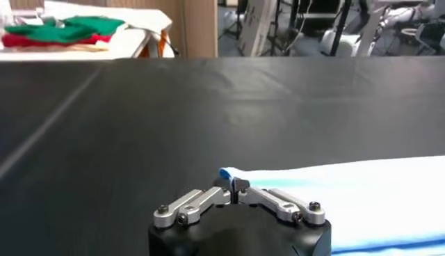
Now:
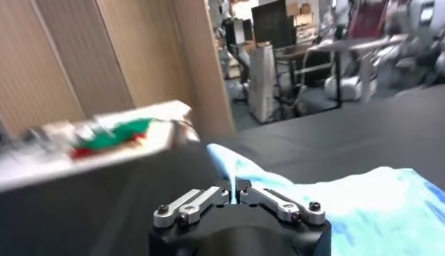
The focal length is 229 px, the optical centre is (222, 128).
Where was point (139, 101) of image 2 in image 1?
[113, 1]
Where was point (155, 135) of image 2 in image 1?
[122, 42]
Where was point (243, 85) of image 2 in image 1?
[238, 15]
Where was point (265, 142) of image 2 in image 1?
[246, 74]
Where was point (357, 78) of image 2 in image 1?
[357, 36]
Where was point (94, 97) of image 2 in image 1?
out of view
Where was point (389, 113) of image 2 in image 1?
[390, 72]
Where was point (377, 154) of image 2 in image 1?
[366, 113]
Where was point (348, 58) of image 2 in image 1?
[356, 12]
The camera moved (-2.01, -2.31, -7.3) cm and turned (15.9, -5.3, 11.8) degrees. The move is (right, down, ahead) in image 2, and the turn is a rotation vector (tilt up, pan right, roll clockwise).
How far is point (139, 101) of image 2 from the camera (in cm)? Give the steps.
Match in image 1: (113, 1)
Lens distortion: small
With the camera's turn undone = (113, 1) rotated by (-15.9, 5.3, -11.8) degrees = (132, 96)
Parallax in x = 132 - 139 = -7 px, too small to triangulate
Estimated depth ≈ 168.8 cm
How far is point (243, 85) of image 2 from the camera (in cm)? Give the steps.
Match in image 1: (238, 15)
Lens distortion: small
With the camera's turn undone = (238, 15) rotated by (-15.9, 5.3, -11.8) degrees = (242, 82)
Parallax in y = 82 - 85 = -3 px, too small to triangulate
Estimated depth ≈ 394.6 cm
